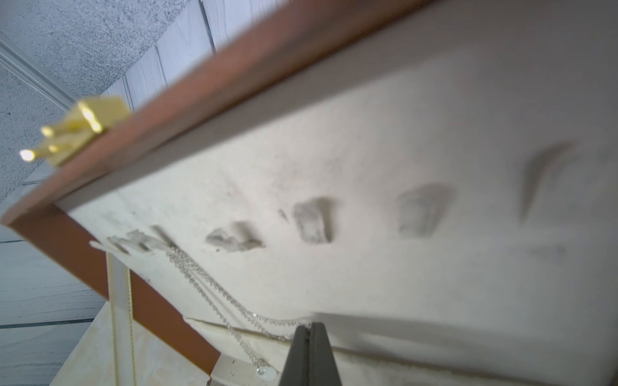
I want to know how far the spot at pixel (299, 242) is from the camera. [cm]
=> 6 cm.
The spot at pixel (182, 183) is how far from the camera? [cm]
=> About 7 cm from the camera.
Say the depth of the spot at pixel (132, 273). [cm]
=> The depth is 13 cm.
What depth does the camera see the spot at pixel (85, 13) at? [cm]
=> 32 cm from the camera.
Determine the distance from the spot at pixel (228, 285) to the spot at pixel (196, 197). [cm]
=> It's about 5 cm.
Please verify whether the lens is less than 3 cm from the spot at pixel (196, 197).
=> no
